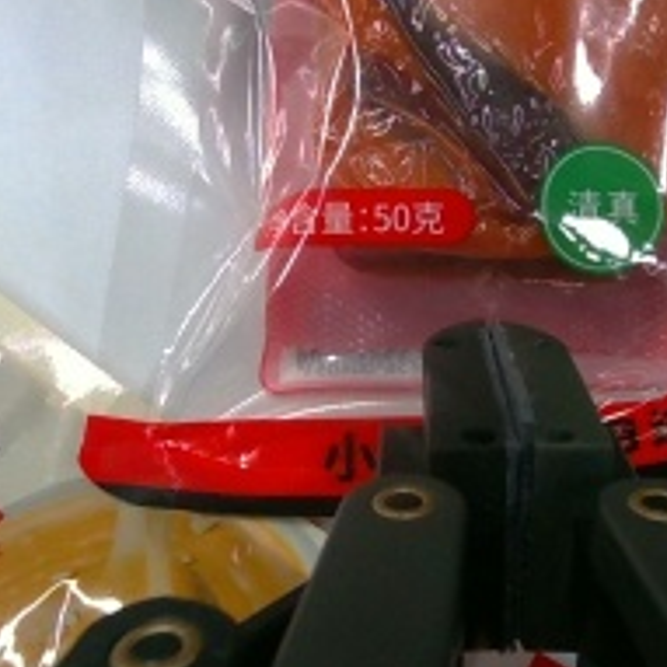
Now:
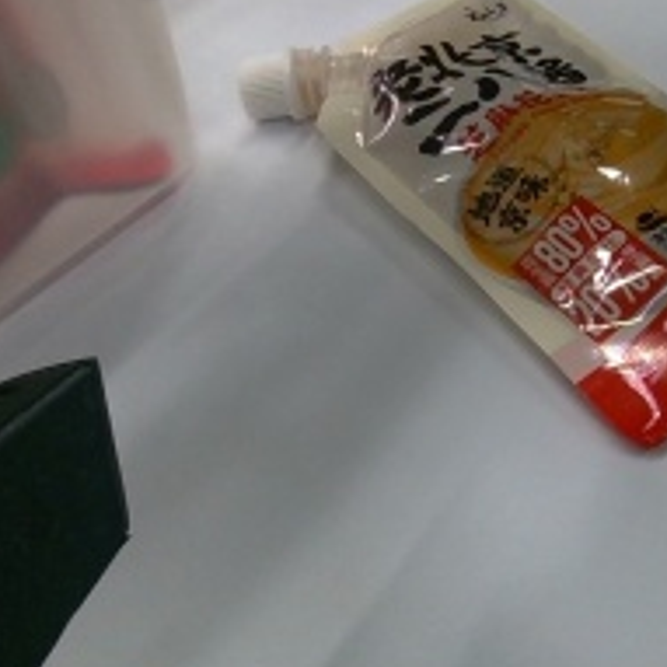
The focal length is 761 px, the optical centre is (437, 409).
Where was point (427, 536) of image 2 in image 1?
out of view
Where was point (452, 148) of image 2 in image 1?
out of view
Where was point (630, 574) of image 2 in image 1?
out of view
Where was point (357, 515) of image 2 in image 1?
out of view
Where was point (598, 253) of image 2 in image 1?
out of view
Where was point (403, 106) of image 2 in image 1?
out of view
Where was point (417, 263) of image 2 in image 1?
out of view
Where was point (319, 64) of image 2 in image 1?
out of view
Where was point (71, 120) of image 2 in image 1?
out of view
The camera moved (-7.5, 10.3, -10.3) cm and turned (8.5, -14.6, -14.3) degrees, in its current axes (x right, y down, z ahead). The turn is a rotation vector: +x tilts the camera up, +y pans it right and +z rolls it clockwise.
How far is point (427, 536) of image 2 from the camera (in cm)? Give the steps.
Same point in image 1: out of view, so can't triangulate
Depth ≈ 15.3 cm
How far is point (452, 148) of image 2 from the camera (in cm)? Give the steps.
Same point in image 1: out of view, so can't triangulate
Depth ≈ 19.4 cm
